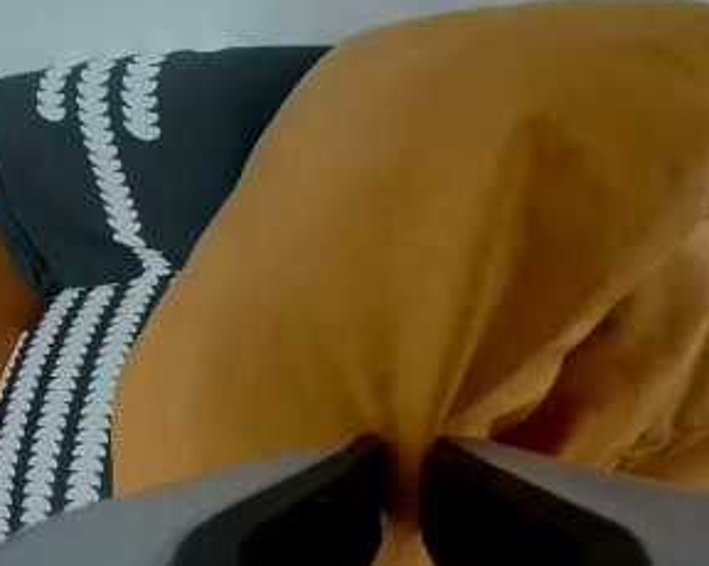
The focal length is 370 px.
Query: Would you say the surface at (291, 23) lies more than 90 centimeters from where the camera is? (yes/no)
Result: No.
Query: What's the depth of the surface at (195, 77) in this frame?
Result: 38.9 centimeters.
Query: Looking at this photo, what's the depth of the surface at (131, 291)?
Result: 54.9 centimeters.
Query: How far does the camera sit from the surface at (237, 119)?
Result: 41.1 centimeters.
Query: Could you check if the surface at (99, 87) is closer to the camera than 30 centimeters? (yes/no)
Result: No.
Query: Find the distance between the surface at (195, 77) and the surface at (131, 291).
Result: 33.8 centimeters.
